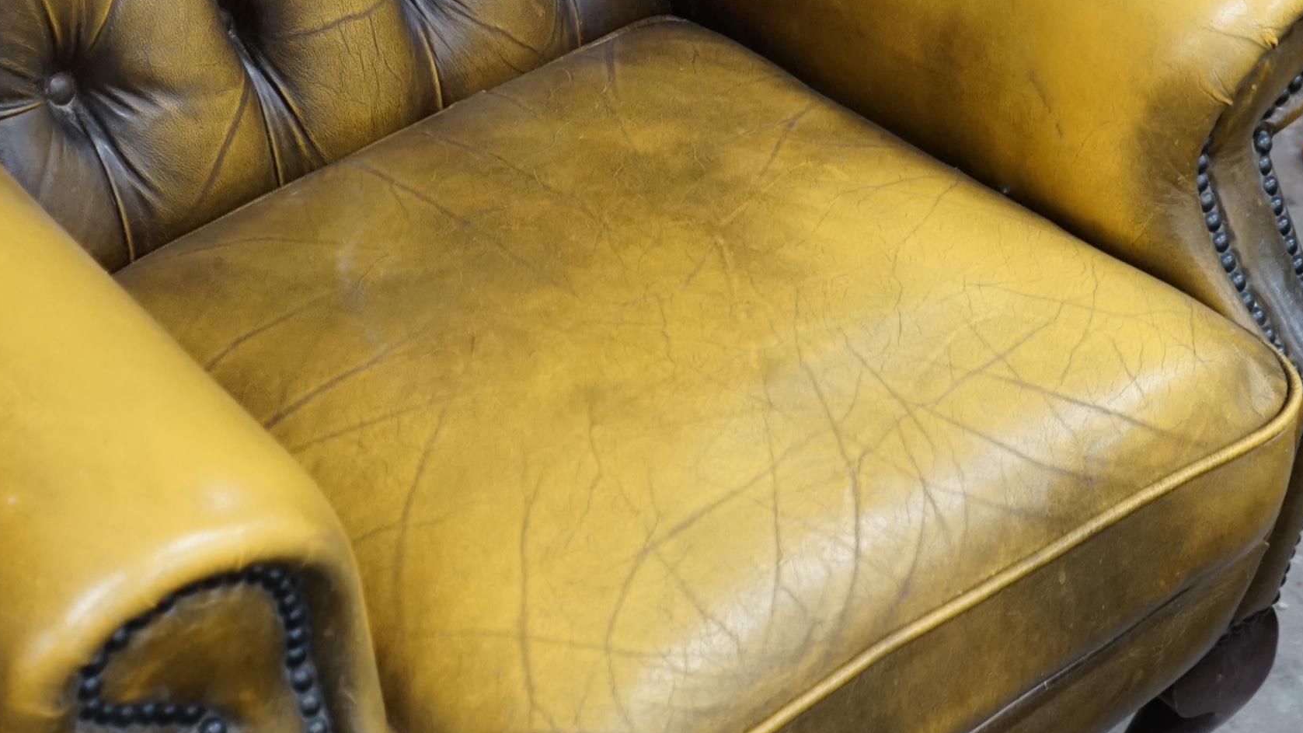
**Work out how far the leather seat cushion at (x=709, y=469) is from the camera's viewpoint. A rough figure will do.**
1.4 metres

